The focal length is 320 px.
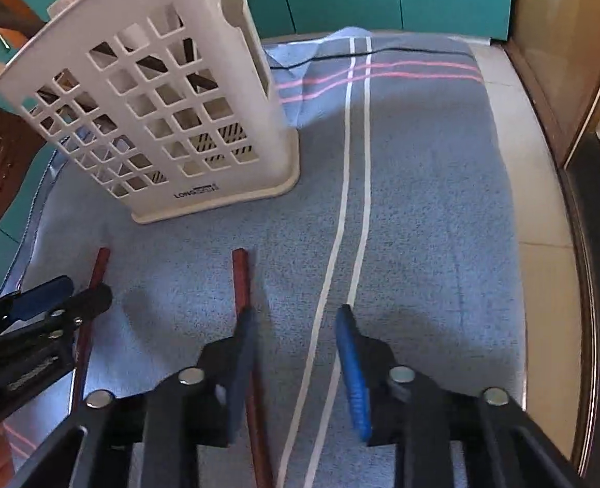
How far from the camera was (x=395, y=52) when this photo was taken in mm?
209

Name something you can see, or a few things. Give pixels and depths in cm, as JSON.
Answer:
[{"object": "basket", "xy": [163, 106], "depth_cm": 13.5}, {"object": "blue striped cloth", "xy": [433, 210], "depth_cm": 15.3}]

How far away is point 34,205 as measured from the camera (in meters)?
0.259

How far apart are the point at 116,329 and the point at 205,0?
19.4 centimetres

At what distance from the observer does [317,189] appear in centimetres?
18.7

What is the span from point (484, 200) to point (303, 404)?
0.134 m

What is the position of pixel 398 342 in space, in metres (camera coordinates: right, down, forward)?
(0.043, 0.043, 0.132)

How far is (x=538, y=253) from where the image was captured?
1.840 feet

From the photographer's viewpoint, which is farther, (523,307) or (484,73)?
(484,73)

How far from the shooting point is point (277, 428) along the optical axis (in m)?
0.130

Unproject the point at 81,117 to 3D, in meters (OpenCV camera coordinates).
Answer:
(-0.116, -0.066, 0.131)

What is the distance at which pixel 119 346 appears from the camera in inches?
6.85

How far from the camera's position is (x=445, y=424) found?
0.059 metres

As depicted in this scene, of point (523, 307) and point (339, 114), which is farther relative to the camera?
point (339, 114)

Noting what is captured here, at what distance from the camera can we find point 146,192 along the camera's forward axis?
0.641ft

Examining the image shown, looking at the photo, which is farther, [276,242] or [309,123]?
[309,123]

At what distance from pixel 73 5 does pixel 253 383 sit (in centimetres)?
19.0

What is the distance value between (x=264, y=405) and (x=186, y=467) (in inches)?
3.68
